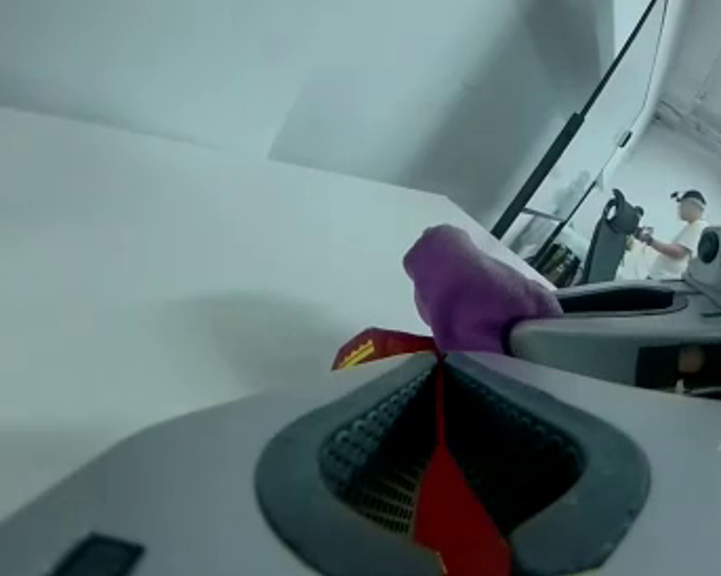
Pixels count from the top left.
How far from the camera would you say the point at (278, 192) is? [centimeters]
35
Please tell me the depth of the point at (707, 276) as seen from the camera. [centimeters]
11
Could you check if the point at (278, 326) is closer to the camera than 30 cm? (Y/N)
Y
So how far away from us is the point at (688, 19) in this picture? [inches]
44
